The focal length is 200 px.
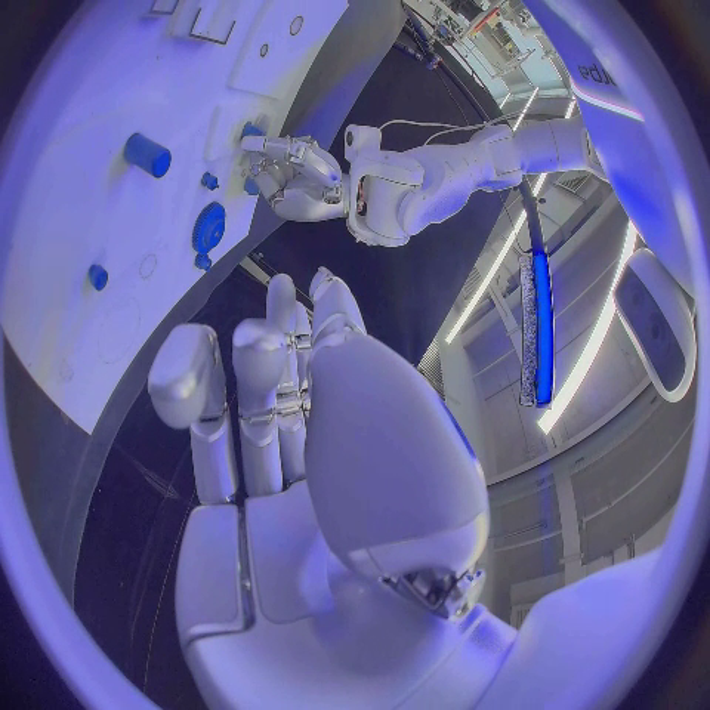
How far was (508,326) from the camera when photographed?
6.591ft

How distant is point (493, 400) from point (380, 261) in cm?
279.6

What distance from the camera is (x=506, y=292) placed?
2.573 metres

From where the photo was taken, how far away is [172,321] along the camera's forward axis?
24.4cm

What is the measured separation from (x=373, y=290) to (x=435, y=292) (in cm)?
44.9

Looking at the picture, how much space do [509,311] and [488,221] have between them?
1485 millimetres

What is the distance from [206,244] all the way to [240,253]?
206 millimetres

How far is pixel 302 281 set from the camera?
1.082 meters

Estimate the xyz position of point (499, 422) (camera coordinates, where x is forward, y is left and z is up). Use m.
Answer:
(2.473, -2.321, -0.827)

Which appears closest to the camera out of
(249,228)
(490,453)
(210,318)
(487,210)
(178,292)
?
(178,292)

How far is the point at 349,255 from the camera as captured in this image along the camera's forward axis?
106.6cm

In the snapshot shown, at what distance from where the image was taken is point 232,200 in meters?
0.251

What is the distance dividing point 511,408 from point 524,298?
2.836m

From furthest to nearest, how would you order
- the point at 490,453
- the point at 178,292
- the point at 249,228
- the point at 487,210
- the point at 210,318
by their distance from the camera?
the point at 490,453 → the point at 487,210 → the point at 210,318 → the point at 249,228 → the point at 178,292

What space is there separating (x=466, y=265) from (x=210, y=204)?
1470 millimetres

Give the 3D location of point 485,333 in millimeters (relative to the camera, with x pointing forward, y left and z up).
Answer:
(2731, -2204, 275)

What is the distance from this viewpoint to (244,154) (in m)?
0.204

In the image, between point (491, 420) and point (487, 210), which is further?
point (491, 420)

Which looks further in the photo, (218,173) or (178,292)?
(178,292)

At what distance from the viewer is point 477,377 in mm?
2827

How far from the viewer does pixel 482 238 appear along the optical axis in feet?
3.686

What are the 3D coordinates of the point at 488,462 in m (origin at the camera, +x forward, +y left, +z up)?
(2.225, -1.972, -1.202)
